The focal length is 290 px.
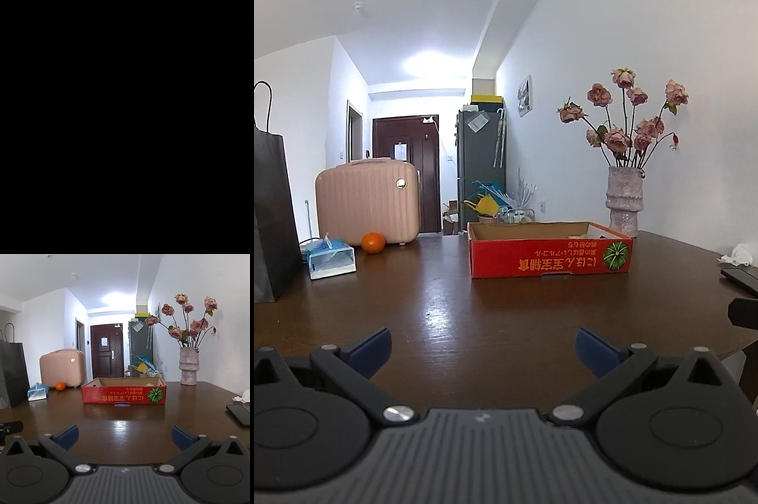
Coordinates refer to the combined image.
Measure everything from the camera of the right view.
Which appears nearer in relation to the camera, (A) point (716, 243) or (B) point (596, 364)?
(B) point (596, 364)

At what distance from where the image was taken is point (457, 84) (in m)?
4.213

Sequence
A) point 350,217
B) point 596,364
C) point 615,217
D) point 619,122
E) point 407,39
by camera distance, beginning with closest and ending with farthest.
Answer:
point 596,364
point 350,217
point 615,217
point 619,122
point 407,39

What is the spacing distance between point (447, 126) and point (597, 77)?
3906 mm

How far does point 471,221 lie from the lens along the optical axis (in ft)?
11.350

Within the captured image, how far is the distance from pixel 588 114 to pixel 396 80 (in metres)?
3.774

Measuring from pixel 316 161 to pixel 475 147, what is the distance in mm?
1820

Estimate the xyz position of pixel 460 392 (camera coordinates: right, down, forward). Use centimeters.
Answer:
(-3.8, 12.4, 23.4)

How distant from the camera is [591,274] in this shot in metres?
0.553

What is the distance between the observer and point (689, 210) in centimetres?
86.9

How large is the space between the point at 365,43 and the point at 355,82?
84.5 centimetres

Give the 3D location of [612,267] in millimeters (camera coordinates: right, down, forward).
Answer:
(217, 29, 558)

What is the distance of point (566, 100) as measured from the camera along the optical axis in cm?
170.6

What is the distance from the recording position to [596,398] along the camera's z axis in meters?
0.065

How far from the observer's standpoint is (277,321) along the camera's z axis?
1.029 ft

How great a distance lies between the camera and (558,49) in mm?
1669

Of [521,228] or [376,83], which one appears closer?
[521,228]

